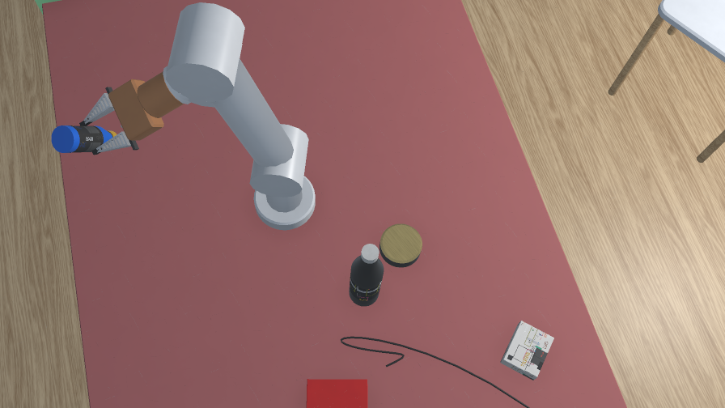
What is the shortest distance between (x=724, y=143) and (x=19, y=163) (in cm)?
240.3

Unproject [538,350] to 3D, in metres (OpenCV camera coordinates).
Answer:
(0.335, 0.280, 1.358)

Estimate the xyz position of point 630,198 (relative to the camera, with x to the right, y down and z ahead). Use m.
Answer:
(0.900, -0.018, 2.390)

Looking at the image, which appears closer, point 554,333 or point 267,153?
point 267,153

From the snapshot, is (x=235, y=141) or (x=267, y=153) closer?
(x=267, y=153)

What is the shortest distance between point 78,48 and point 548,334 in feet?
3.936

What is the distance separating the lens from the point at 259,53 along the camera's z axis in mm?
1639

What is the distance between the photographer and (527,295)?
1432mm

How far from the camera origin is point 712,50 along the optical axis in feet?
6.890

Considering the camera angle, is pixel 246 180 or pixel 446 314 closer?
pixel 446 314

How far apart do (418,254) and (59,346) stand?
4.137 feet

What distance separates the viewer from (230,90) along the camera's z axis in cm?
101.3

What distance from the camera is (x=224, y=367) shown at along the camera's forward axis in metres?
1.348

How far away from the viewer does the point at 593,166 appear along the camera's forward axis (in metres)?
2.434

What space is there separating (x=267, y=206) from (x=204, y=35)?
524mm

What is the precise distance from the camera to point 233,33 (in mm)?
1009

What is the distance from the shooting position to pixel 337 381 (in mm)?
1273

